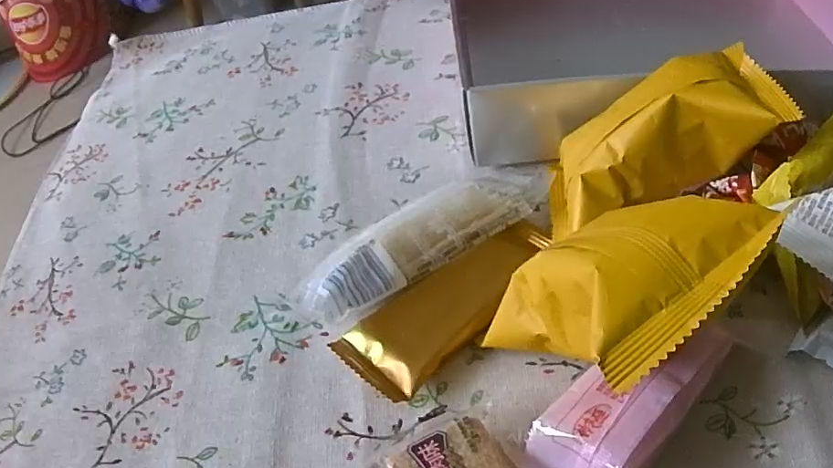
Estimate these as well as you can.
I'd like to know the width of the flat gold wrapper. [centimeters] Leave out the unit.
3.4
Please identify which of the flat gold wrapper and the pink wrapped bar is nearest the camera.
pink wrapped bar
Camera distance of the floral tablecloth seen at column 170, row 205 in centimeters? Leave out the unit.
33.7
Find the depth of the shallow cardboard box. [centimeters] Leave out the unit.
40.9
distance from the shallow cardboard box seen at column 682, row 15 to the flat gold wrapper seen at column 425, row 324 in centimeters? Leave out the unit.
29.6
